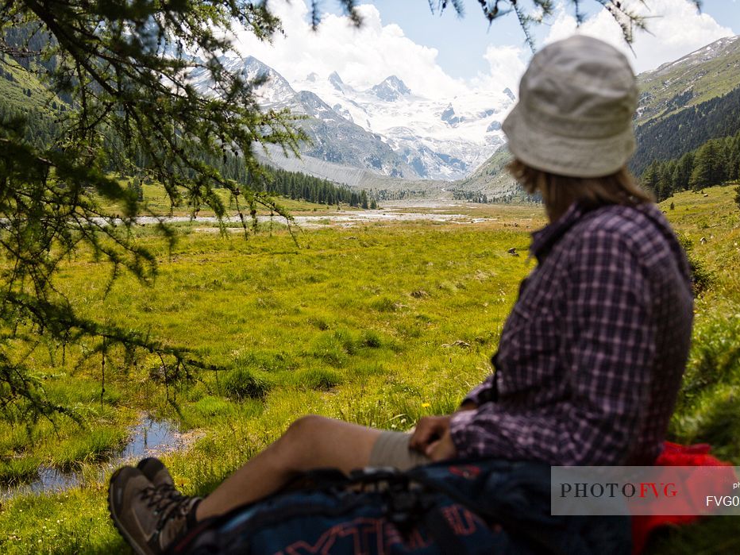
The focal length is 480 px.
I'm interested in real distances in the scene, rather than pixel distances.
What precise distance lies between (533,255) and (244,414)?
6.29m

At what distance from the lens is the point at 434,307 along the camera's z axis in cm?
1440

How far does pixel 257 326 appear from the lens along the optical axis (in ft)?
40.5

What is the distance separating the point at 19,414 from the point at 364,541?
541 cm

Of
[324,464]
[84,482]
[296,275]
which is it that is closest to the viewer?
[324,464]

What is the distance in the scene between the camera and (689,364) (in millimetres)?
3520

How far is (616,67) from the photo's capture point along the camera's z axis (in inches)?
70.1

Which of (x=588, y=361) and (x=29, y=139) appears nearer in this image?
(x=588, y=361)

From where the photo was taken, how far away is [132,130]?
4.60 meters

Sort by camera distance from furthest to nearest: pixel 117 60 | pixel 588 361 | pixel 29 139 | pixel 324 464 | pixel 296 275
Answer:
pixel 296 275
pixel 117 60
pixel 29 139
pixel 324 464
pixel 588 361

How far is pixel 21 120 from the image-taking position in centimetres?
322

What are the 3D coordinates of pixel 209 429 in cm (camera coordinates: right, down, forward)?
(-237, 223, 700)

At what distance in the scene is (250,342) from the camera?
437 inches

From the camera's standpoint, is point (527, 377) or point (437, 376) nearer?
point (527, 377)

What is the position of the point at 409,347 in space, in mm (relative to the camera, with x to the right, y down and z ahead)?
(886, 1584, 10844)

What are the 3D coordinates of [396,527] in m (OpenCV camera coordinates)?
(0.09, 0.87, 1.66)

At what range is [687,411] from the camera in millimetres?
2884

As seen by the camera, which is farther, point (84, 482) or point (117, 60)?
point (84, 482)

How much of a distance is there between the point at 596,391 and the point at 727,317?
3.38 metres

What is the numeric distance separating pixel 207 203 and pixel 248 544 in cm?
339

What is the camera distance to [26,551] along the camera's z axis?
12.5ft

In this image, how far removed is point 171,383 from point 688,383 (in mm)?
4287

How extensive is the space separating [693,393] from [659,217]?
197 cm
